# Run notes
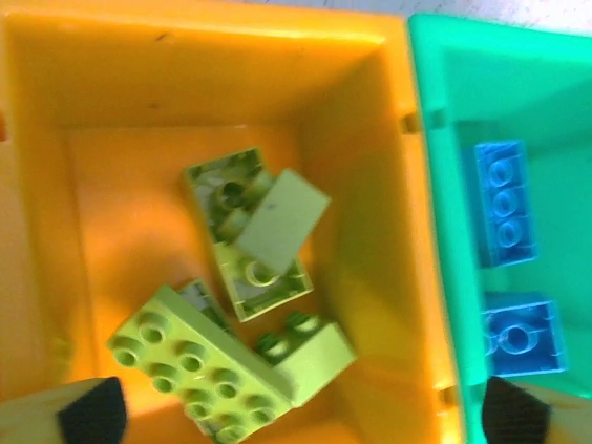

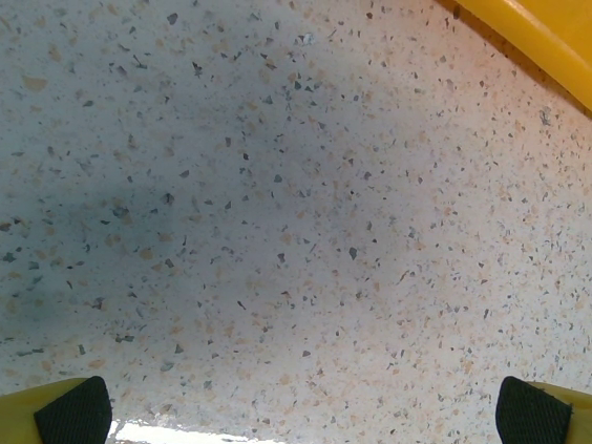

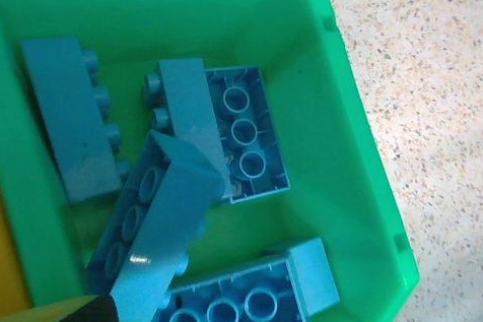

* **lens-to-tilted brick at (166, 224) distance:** 5.3 in
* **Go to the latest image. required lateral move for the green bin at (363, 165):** right
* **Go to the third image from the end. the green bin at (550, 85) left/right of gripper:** right
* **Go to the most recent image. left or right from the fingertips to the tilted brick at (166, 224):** left
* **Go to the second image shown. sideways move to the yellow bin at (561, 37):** right by 3.4 in
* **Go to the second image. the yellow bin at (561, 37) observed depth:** 5.4 in
